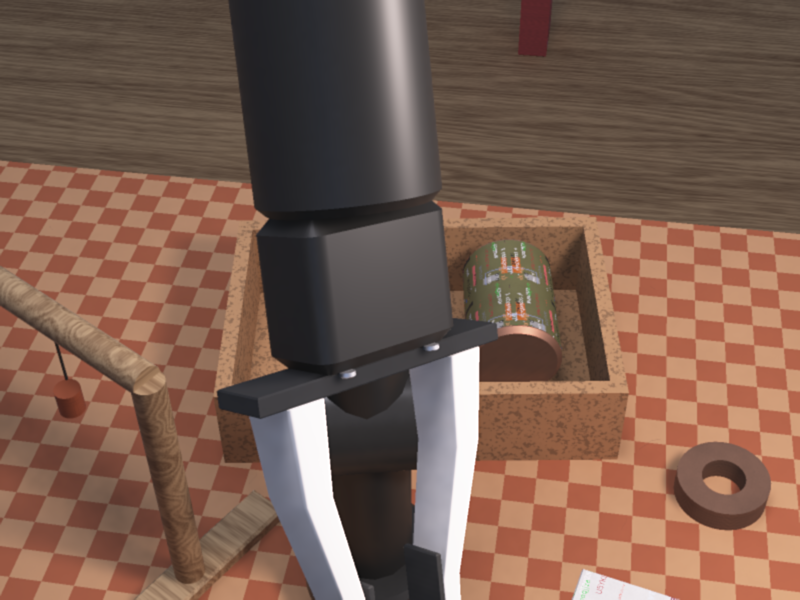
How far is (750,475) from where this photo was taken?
894 millimetres

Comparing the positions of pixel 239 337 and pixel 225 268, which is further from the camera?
pixel 225 268

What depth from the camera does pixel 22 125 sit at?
8.410 feet

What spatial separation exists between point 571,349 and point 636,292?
97 mm

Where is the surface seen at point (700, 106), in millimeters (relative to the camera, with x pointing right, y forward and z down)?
(637, 2583, -410)

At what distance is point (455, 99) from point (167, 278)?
1.614 m

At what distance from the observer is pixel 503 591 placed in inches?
33.31

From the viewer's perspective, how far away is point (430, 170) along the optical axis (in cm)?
34.8

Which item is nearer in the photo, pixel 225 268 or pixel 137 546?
pixel 137 546

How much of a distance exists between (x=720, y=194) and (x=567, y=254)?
55.92 inches

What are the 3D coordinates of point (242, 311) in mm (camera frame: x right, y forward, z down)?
(-123, 953, 9)

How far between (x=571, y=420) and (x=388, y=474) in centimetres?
20.6

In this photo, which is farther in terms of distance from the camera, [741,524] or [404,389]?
[741,524]

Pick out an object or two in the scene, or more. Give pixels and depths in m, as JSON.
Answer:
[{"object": "can", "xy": [517, 308], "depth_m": 0.942}]

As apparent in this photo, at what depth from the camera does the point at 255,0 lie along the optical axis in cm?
33.1

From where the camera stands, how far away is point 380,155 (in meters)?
0.335

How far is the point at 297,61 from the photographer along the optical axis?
329mm

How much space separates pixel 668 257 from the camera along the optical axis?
3.608ft
